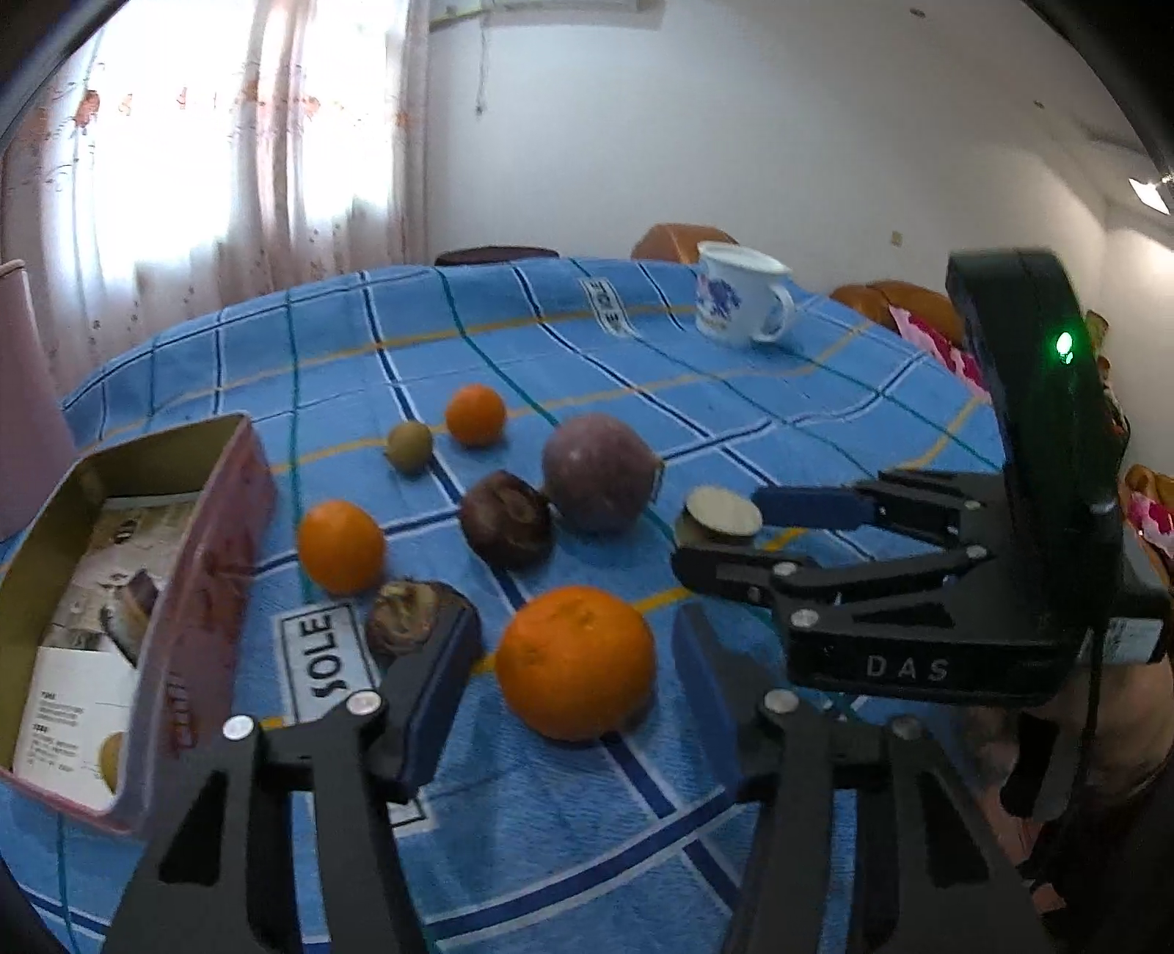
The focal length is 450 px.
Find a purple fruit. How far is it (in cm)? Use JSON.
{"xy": [601, 475], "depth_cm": 17.0}
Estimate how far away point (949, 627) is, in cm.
7.5
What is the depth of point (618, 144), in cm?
182.9
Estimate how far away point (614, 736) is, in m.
0.12
